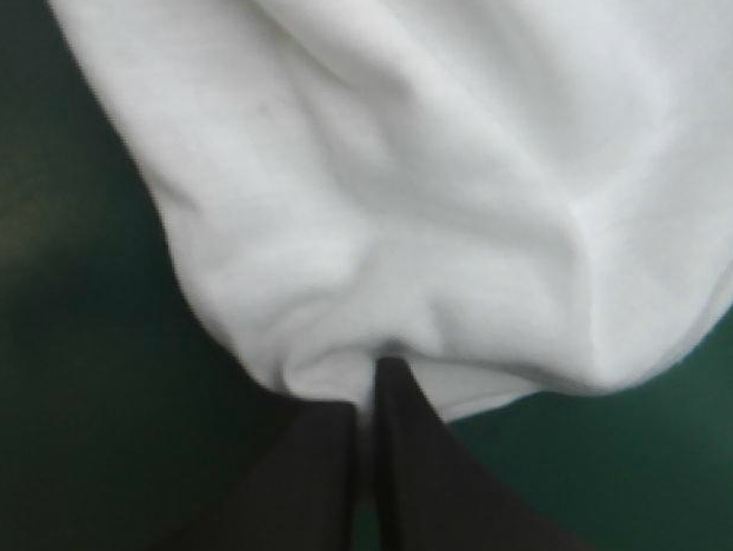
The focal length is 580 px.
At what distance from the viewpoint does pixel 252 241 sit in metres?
0.100

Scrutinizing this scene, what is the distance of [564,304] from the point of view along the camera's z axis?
112 mm

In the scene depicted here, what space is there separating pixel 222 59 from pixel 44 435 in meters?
0.076

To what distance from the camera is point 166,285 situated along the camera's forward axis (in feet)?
0.337

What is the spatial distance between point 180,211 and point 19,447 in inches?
2.19

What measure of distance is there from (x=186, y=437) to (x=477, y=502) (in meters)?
0.065

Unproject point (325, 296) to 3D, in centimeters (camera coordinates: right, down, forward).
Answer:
(-0.7, 0.4, 10.5)

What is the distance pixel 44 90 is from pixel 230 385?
60 millimetres

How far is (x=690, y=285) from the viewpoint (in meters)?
0.115

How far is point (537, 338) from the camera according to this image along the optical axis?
11.1 cm

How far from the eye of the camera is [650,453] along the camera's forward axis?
5.41 inches

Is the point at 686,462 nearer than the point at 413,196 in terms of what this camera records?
No

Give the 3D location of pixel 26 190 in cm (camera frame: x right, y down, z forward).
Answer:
(-5.4, -1.4, 9.3)

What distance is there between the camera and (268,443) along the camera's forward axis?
11.8cm

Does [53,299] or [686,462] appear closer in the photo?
[53,299]

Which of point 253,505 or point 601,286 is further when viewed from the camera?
point 601,286

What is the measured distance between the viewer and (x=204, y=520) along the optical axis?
0.066 meters
